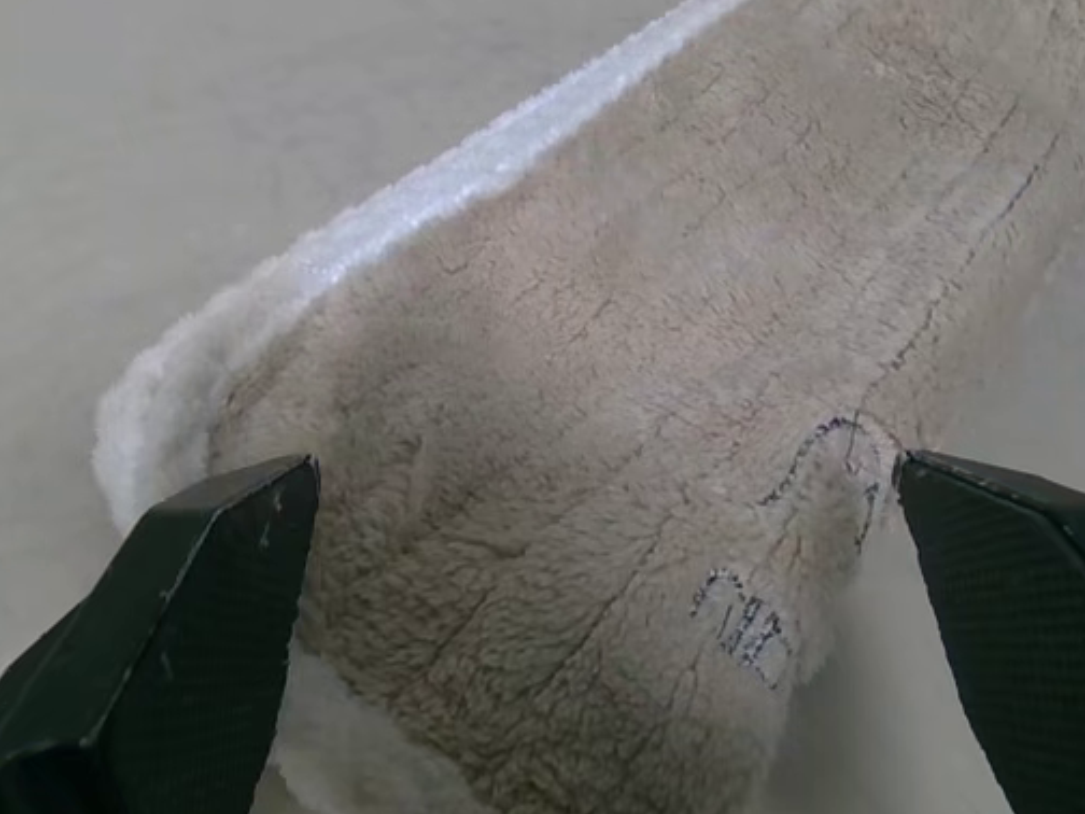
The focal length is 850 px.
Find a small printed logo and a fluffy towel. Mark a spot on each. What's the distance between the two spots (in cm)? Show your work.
Small printed logo: pixel (754, 642), depth ≈ 9.7 cm
Fluffy towel: pixel (606, 373), depth ≈ 11.6 cm
Gap across the image ≈ 3.5 cm
Depth gap = 11.6 − 9.7 = 1.9 cm
Distance = √(gap across the image² + depth gap²) = √(3.5² + 1.9²) = 4.0 cm
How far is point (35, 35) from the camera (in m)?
0.18
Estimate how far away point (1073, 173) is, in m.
0.16
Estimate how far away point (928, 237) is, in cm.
14.0
